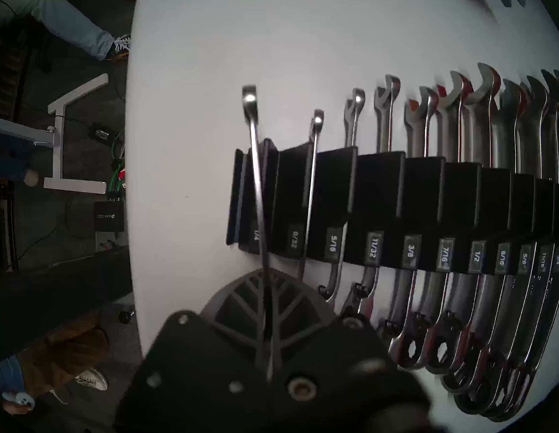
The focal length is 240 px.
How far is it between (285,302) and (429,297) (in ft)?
0.303

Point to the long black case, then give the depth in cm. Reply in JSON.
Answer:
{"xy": [378, 184], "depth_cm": 10.6}

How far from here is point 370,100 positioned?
0.435 feet

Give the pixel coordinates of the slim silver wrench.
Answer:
(256,156)

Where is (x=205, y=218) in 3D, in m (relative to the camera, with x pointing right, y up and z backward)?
(-0.044, -0.001, -0.139)

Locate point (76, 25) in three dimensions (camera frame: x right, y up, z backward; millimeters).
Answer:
(-892, 841, -740)

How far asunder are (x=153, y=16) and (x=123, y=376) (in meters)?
1.608

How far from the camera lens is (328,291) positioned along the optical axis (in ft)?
0.426

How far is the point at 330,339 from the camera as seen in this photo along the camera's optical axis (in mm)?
69

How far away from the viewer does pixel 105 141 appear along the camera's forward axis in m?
1.039

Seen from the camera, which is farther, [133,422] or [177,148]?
[177,148]

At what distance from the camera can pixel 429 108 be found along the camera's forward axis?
0.120 meters

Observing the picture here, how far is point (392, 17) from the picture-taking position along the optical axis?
131 millimetres

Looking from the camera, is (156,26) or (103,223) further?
(103,223)

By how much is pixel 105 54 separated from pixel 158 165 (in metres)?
1.379

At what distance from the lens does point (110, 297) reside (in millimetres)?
402

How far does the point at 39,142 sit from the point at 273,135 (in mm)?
1505

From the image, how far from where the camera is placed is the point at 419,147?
12.6cm

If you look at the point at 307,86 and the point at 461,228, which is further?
the point at 307,86
